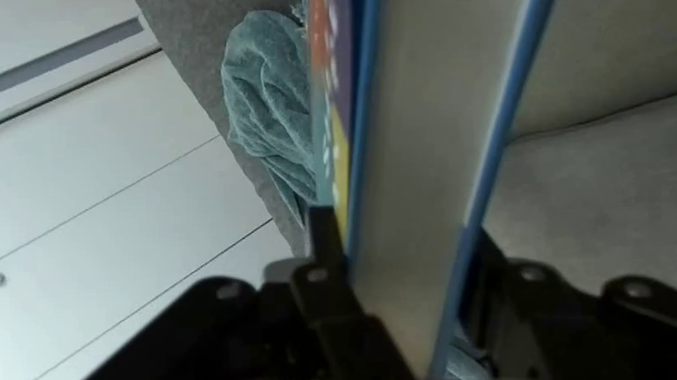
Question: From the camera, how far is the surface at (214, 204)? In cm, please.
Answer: It's roughly 210.8 cm from the lens.

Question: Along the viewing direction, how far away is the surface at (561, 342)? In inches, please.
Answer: 4.0 in from the camera.

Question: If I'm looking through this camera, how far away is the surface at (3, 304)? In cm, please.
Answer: That's 171.5 cm.

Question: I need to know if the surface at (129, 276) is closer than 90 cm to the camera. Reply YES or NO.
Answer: NO

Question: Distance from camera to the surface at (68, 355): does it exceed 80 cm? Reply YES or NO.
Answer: YES

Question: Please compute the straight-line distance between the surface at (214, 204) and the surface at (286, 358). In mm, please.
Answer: Estimated: 2031 mm.

